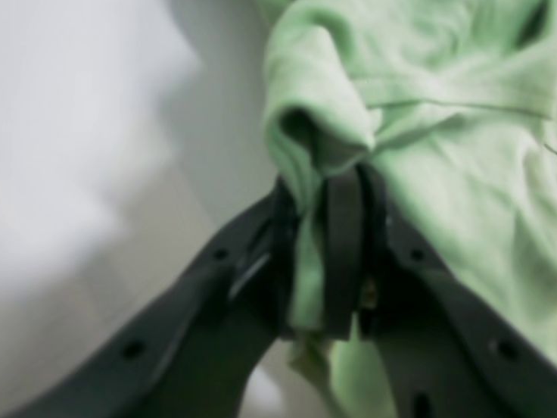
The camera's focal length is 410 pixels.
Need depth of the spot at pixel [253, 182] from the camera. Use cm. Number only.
15.8

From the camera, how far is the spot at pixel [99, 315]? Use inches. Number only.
5.3

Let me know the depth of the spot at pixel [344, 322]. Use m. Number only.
0.096

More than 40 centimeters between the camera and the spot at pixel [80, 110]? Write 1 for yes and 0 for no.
0

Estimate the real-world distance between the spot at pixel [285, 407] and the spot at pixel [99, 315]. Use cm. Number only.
6.7

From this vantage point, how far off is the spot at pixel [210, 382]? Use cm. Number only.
7.4

